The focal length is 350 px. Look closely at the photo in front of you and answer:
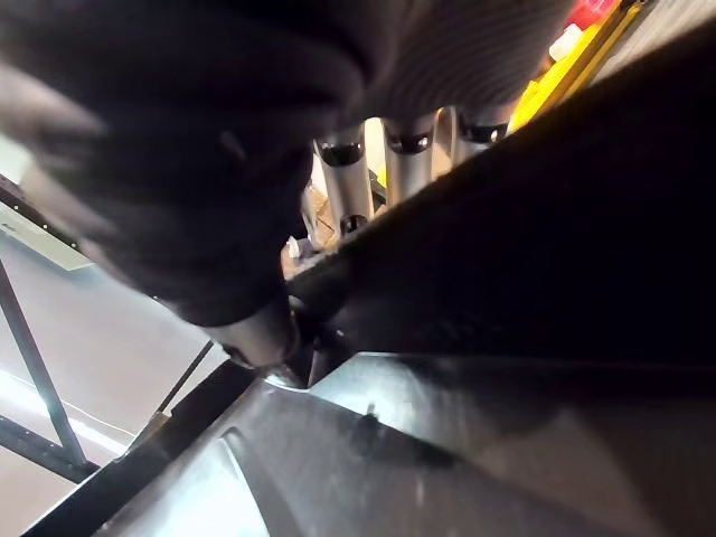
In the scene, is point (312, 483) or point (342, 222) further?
point (342, 222)

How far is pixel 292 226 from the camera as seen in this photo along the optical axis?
2.85 inches

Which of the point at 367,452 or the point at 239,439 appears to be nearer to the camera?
the point at 367,452

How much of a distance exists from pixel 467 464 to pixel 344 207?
4.05 inches

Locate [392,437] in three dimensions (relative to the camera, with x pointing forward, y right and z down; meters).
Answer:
(0.090, 0.013, 0.039)

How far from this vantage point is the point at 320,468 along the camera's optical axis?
0.106m

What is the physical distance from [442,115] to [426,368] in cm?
8.1

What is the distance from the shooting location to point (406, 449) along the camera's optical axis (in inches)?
3.33

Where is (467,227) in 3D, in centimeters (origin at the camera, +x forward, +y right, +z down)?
(6.6, 2.4, -1.1)

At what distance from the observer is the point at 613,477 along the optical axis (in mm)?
53

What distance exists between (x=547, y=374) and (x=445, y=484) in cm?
3.1

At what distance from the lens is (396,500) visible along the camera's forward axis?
7.8 cm

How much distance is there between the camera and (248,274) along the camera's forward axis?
0.243 ft

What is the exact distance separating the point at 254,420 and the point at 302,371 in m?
0.050

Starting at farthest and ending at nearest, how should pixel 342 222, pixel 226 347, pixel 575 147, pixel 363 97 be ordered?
pixel 342 222
pixel 226 347
pixel 363 97
pixel 575 147

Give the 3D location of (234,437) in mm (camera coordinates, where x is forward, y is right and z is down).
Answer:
(175, -54, 76)

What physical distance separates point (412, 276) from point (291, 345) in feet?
0.150

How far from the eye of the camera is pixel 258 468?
134 millimetres

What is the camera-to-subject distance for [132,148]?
4.8 centimetres

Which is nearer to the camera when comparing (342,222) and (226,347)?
(226,347)

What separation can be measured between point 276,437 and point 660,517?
0.115 m

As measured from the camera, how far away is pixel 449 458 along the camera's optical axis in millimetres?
75

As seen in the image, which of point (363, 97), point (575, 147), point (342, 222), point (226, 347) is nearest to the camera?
point (575, 147)
